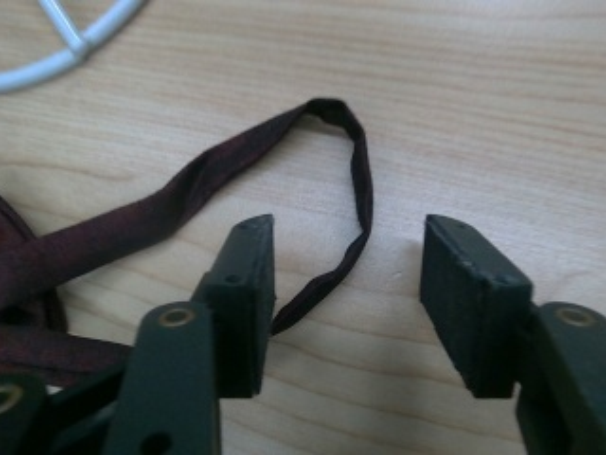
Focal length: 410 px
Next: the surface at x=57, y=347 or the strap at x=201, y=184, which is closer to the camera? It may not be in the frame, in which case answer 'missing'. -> the surface at x=57, y=347
